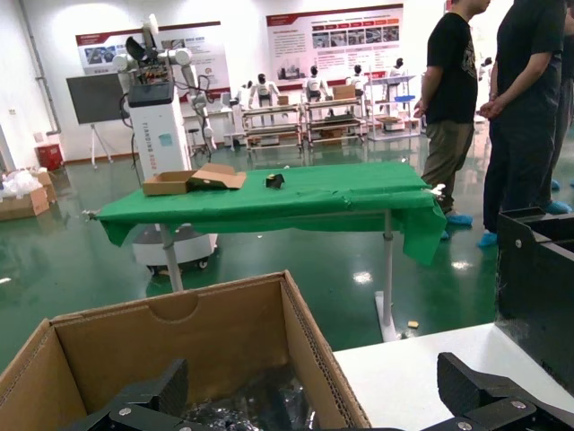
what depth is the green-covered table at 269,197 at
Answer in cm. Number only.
124
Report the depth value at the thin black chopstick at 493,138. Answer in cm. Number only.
Thin black chopstick not visible
